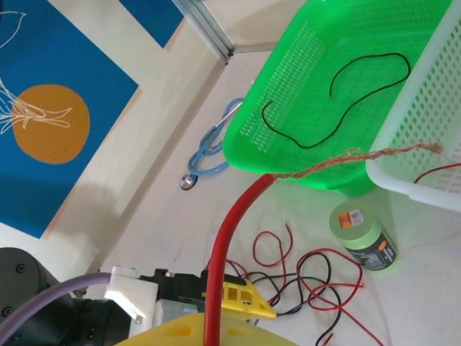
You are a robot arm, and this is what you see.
If the black label at pixel (375, 258) were pushed directly toward the centre of the photo, which way would it move in the image, right or left?
left

To grab the small green-lidded jar at pixel (357, 227), should the gripper move toward the right or left side of the image?
right

